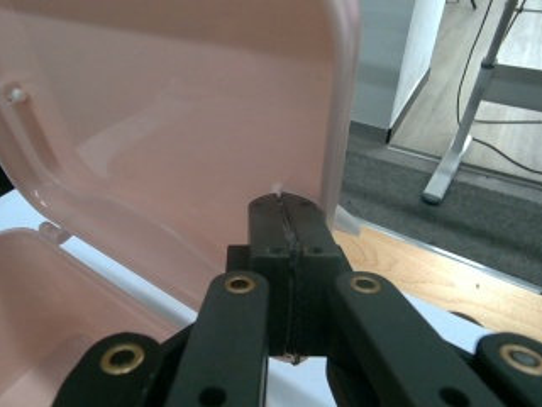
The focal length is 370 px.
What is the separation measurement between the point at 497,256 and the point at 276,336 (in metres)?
1.32

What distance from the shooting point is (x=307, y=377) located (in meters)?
0.29

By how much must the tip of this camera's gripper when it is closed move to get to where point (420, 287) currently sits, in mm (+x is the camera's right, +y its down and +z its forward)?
(146, 77, 260)

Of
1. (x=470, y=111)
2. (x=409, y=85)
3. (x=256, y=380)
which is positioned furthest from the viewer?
(x=409, y=85)

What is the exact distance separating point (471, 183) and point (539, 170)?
0.30 m

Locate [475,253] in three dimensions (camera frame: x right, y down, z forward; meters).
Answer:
(0.643, 0.158, 1.201)

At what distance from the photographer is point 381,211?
1354 millimetres

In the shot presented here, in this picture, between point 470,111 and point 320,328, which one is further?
point 470,111

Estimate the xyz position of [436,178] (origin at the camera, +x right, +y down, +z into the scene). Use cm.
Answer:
(61.8, -9.2, 142.2)

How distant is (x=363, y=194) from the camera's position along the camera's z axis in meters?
1.42

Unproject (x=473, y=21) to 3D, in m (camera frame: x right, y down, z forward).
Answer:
(1.528, -1.381, 2.867)

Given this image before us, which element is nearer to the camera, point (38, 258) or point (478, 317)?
point (38, 258)

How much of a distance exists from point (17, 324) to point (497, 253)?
1300 millimetres

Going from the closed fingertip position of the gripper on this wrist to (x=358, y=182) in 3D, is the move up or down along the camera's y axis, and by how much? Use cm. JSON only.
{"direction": "up", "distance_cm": 9.0}

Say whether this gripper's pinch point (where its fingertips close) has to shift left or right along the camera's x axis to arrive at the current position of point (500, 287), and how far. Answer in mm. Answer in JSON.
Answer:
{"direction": "right", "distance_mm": 222}

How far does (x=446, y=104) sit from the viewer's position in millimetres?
1919

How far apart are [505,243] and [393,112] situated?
0.68 metres

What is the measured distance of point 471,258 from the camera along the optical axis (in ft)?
3.89

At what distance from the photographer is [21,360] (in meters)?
0.28

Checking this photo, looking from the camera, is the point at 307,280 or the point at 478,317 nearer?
the point at 307,280

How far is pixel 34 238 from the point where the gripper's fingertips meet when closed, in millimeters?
201

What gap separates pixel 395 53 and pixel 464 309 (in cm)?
130.2

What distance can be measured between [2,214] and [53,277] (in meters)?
0.24

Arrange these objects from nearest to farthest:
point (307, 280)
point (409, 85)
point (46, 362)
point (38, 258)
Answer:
point (307, 280) < point (38, 258) < point (46, 362) < point (409, 85)

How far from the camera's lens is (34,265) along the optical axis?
251mm

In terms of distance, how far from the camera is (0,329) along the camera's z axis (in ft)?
0.83

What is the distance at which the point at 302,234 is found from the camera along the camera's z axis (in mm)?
90
